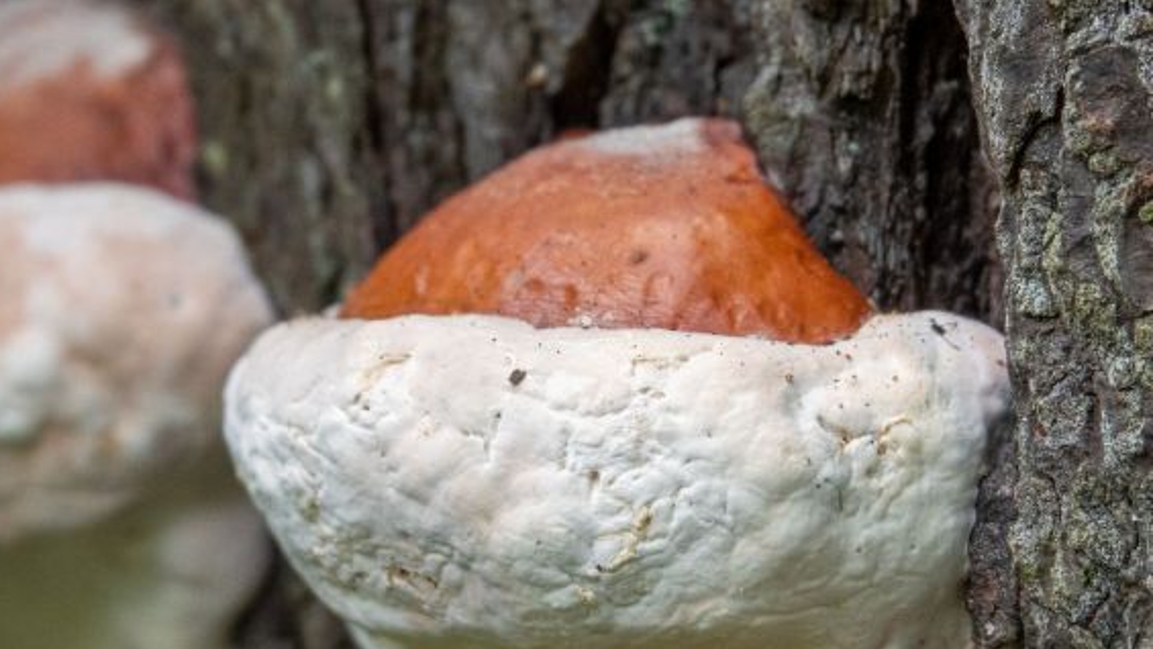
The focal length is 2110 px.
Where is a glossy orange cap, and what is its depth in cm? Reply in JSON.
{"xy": [623, 241], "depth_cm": 25.6}
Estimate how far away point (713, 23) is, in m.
0.294
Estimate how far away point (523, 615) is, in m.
0.247
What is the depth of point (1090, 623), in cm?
24.7
